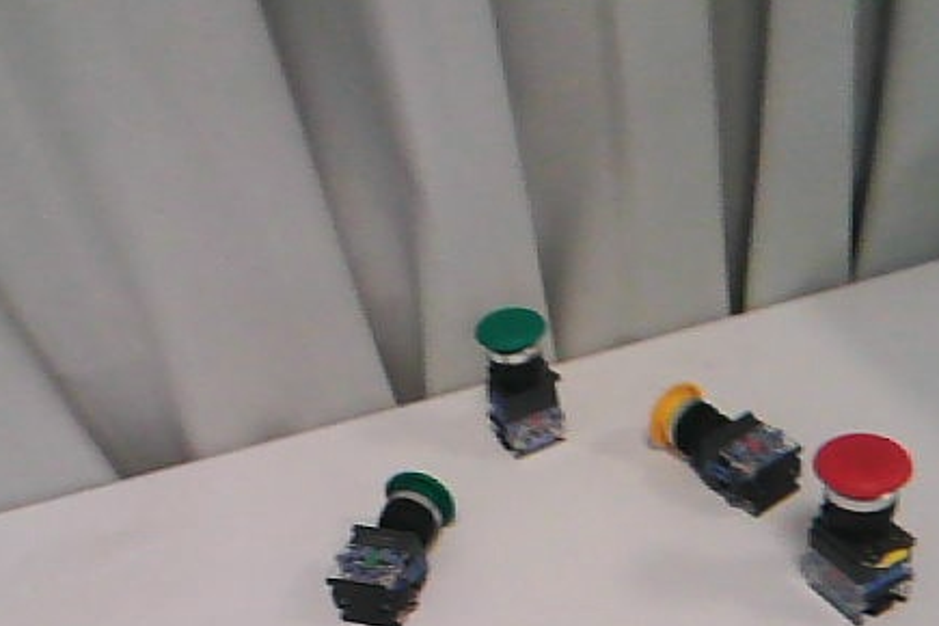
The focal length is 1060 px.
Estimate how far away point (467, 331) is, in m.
0.626
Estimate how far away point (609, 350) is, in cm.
66.2
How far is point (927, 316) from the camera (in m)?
0.638
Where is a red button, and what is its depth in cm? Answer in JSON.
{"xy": [862, 467], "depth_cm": 42.1}
